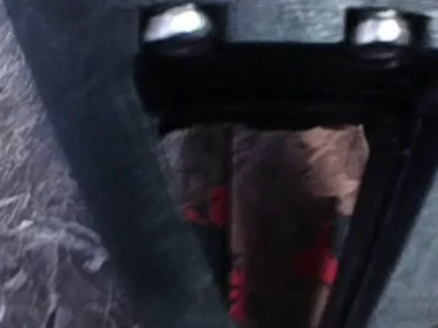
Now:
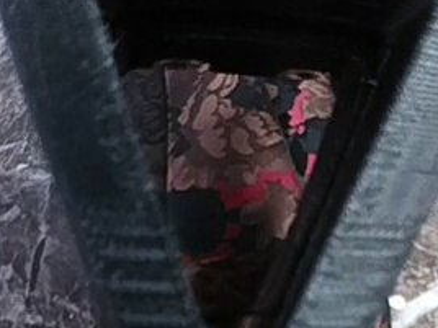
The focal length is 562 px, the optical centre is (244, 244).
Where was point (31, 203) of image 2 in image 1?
[39, 267]
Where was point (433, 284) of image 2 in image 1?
out of view
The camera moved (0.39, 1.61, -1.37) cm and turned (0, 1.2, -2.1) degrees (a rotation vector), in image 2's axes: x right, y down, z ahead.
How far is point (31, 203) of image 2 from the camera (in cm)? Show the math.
Same point in image 1: (39, 267)
Lens distortion: too large to triangulate
Estimated depth: about 15.5 cm
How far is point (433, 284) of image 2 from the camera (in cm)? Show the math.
Same point in image 1: out of view, so can't triangulate
Estimated depth: about 13.4 cm
